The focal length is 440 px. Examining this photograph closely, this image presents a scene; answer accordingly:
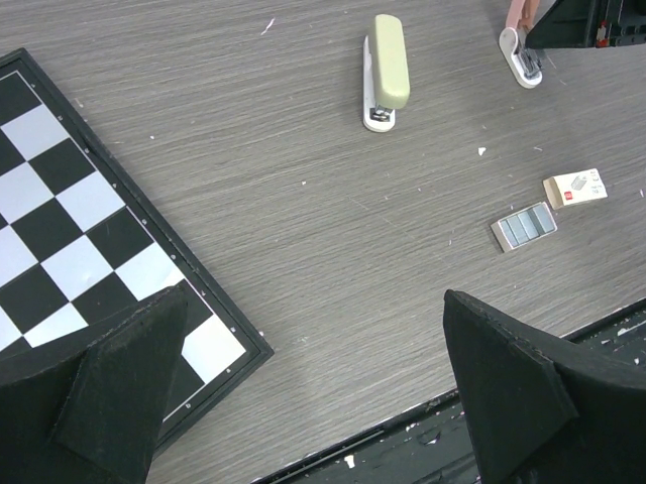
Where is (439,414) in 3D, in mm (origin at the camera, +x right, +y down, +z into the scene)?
(95, 141, 354)

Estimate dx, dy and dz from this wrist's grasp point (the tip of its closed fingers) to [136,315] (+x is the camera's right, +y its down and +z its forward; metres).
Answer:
(-0.046, 0.000, -0.036)

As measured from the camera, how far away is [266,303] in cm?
35.1

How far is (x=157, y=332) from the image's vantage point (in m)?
0.122

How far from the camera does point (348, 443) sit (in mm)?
337

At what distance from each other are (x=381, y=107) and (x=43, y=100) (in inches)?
11.02

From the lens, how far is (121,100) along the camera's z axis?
0.371 meters

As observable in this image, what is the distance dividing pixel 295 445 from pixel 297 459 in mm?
10

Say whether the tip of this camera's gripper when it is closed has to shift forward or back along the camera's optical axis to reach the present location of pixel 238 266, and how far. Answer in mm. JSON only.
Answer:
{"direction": "forward", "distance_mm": 205}

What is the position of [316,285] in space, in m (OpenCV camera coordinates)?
(-0.005, 0.037, 0.363)

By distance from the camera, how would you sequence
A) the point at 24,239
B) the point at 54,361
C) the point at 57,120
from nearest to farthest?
the point at 54,361 < the point at 24,239 < the point at 57,120

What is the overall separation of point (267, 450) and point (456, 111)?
1.161 ft

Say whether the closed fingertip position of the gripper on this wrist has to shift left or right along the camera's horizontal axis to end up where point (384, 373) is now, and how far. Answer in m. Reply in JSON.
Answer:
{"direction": "right", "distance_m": 0.053}

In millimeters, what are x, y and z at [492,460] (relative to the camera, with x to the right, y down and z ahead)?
(42, 55, 108)

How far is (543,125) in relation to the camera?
0.453 metres

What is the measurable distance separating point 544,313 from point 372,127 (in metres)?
0.232

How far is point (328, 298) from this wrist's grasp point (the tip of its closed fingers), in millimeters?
215

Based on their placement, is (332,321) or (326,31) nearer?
(332,321)

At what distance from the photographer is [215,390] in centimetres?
30.8

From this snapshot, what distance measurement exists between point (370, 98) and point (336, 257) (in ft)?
0.507

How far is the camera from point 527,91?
461mm

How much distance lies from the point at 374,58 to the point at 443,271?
198mm

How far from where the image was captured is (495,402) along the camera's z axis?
0.350 feet

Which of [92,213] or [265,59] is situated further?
[265,59]

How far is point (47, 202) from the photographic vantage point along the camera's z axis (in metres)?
0.318

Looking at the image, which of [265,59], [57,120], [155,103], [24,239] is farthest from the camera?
[265,59]

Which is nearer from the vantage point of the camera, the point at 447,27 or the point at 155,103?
the point at 155,103
